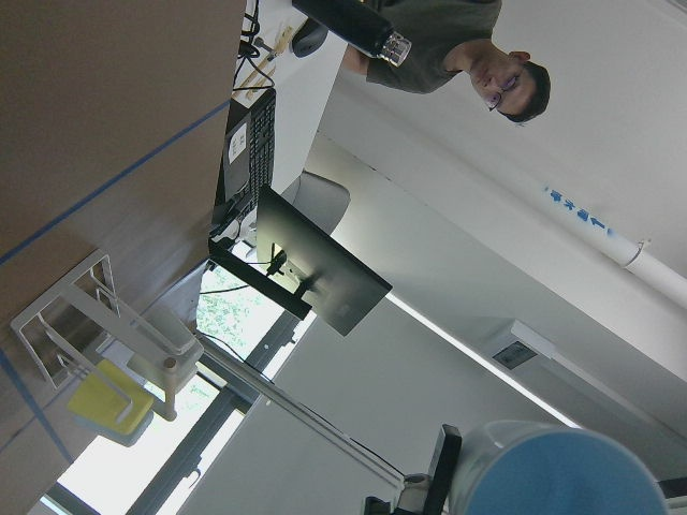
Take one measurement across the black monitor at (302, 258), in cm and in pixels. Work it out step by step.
Physical size ≈ 31.2 cm
Edge pixels: (257, 222), (368, 312)
Apparent size = √((368 - 257)² + (312 - 222)²) = 143 px
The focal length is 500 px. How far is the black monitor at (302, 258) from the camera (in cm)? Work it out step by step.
Depth = focal length · physical size / apparent size = 500 · 31.2 / 143 = 109.1 cm
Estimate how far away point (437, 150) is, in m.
2.488
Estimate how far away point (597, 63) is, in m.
2.207
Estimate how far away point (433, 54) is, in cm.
162.8
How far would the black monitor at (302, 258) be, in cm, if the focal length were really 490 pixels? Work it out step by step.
Depth = focal length · physical size / apparent size = 490 · 31.2 / 143 = 106.9 cm
